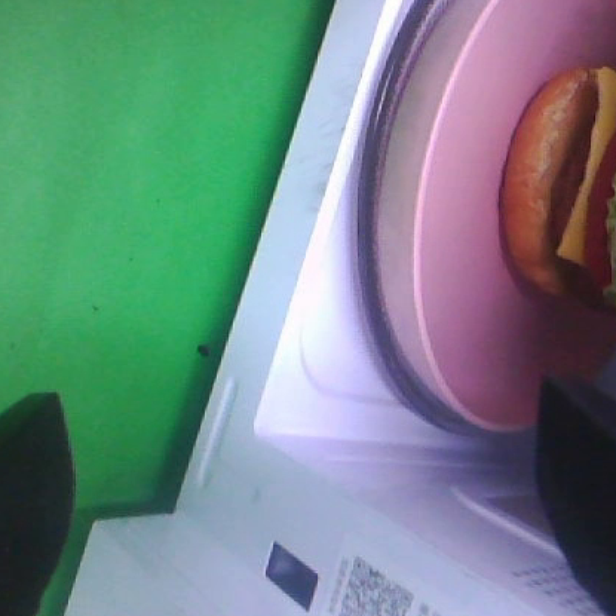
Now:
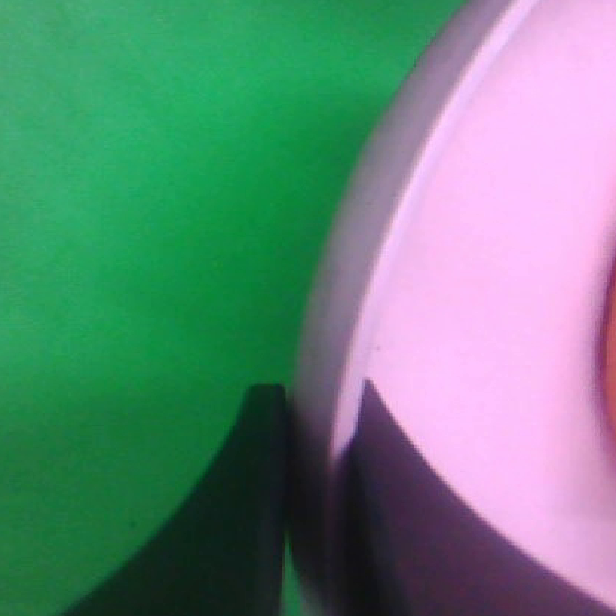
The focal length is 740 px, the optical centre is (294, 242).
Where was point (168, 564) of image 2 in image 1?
on the gripper
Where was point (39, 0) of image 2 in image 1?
out of view
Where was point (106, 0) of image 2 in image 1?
out of view
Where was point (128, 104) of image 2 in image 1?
out of view
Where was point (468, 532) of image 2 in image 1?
on the gripper
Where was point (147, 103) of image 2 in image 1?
out of view
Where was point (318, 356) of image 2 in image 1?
moved
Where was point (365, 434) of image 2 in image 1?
on the gripper
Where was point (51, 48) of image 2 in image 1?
out of view
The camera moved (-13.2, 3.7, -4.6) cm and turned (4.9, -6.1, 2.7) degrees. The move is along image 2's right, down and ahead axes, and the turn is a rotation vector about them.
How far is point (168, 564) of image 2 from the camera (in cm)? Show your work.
In image 1: it moves with the camera, so can't triangulate
Estimated depth ≈ 6.6 cm
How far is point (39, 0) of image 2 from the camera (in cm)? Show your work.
In image 1: out of view, so can't triangulate
Estimated depth ≈ 19.4 cm
